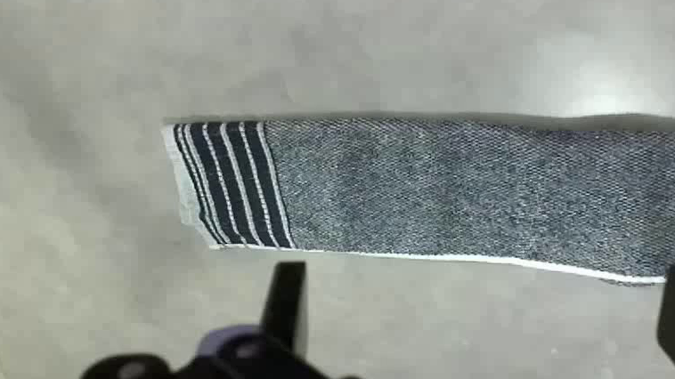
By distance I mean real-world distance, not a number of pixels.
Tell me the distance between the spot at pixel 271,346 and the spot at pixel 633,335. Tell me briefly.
0.627 metres or so.
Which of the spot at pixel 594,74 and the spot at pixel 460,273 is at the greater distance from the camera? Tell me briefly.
The spot at pixel 460,273 is the more distant one.
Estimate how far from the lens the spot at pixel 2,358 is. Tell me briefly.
0.980 metres from the camera.
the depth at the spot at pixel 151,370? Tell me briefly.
The camera is 0.108 metres from the spot at pixel 151,370.
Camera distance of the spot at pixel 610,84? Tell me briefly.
Estimated at 0.529 metres.
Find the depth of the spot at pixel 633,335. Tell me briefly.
Around 0.645 metres.
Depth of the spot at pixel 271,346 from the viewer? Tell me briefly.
About 0.116 metres from the camera.
